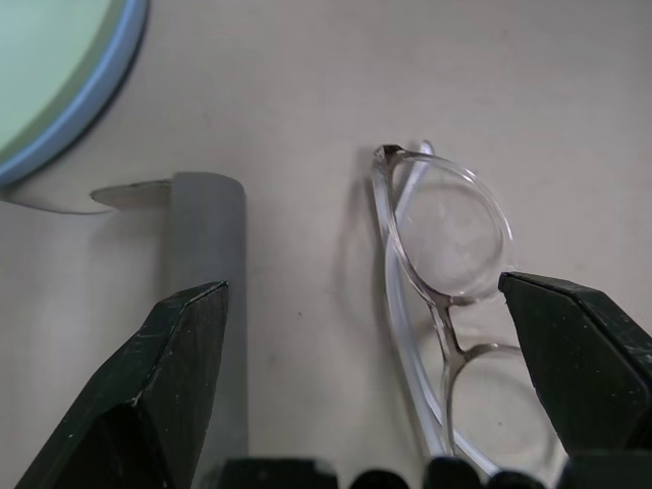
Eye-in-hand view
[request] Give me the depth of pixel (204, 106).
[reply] Approx. 6.9 in
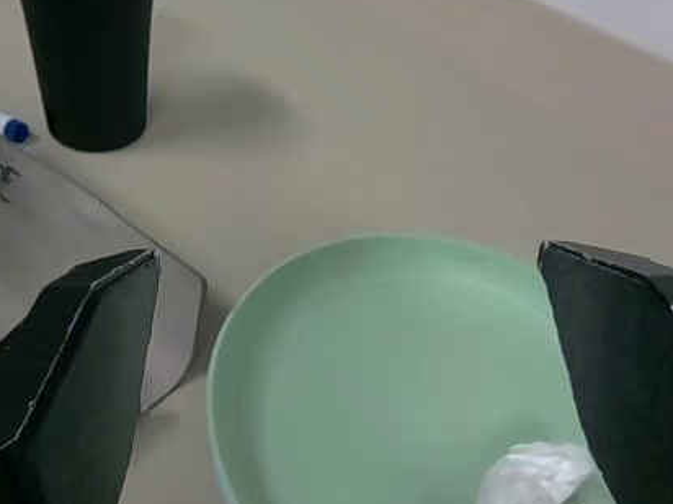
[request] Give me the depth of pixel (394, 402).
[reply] Approx. 9.8 in
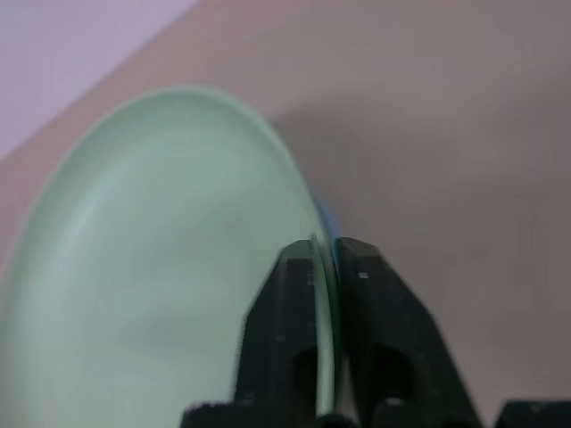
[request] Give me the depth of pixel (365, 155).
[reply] Approx. 6.8 in
